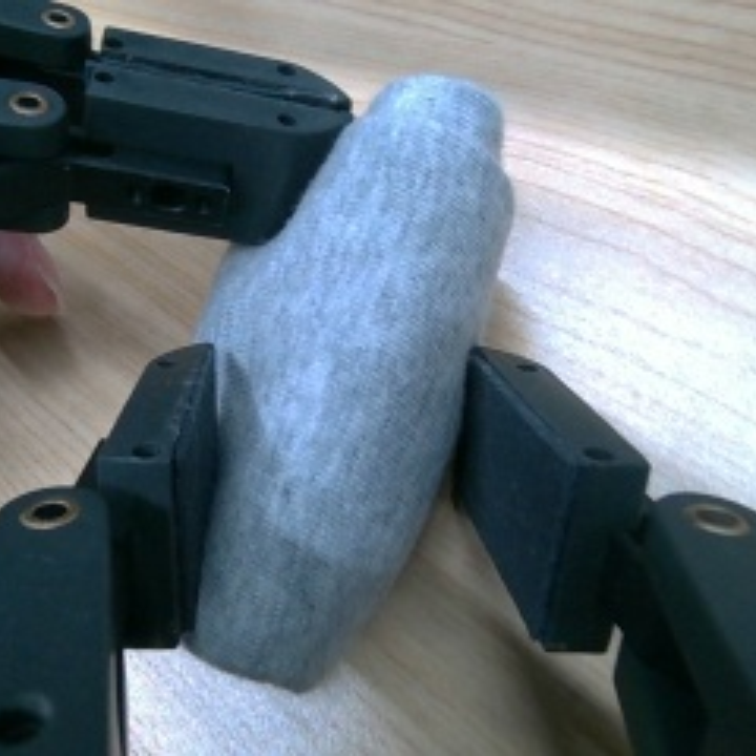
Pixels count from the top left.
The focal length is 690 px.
Input: Let me know whether the grey cloth at (344, 310) exceeds 2 cm in width. (yes/no)
Output: Yes.
Input: Need to know how long the grey cloth at (344, 310) is before moving on. I need it in cm. No need to be exact.
Output: 8
Input: Find the distance between the grey cloth at (344, 310) and the camera. I need it in cm. No need to be exact.
Output: 8
